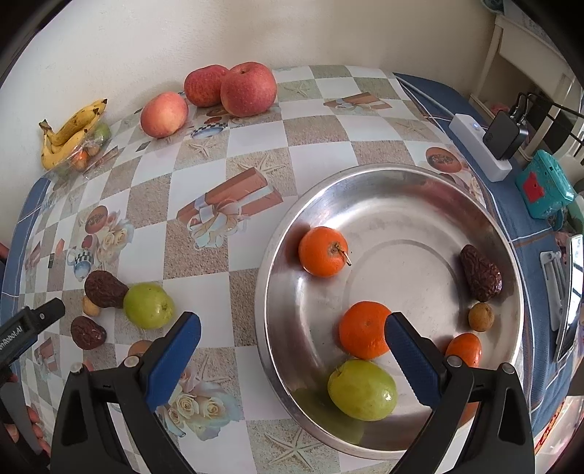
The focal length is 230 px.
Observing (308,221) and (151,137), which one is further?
(151,137)

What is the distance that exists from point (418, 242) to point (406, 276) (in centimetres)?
3.5

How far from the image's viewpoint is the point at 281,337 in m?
0.138

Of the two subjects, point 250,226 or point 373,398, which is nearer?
point 373,398

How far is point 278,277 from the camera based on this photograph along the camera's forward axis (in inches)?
5.90

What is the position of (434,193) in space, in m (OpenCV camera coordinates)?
(0.134, -0.054, 0.172)

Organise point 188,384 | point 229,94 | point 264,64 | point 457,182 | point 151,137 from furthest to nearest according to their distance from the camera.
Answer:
point 264,64, point 151,137, point 229,94, point 457,182, point 188,384

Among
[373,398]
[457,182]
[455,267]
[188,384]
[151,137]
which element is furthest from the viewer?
[151,137]

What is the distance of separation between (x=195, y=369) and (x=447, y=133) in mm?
424

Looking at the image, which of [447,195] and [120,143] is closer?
[447,195]

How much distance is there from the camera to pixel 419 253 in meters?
0.175

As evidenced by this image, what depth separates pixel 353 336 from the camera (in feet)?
0.424

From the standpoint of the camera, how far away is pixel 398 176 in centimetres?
17.3

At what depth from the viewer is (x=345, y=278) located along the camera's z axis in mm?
172

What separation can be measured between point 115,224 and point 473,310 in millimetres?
381

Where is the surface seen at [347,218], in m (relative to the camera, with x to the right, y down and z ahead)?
(0.048, -0.028, 0.185)

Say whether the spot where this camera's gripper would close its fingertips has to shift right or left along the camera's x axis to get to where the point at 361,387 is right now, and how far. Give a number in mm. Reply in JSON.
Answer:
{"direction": "right", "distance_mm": 40}

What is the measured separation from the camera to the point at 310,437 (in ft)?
0.409

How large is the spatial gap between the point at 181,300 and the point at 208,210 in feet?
0.287

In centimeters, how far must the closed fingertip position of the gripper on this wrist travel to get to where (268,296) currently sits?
2.0

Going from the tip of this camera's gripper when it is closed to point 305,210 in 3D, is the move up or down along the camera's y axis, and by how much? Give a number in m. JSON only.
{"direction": "up", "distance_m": 0.066}

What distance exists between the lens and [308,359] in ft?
0.482

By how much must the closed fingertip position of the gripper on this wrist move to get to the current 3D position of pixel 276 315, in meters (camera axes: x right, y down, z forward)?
(-0.011, 0.006, 0.013)

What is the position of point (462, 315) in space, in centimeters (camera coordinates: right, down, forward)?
(15.2, 5.8, 15.0)

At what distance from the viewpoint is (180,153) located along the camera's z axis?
0.766ft

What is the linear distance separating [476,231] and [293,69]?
37.8cm

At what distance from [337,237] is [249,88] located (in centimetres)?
21.1
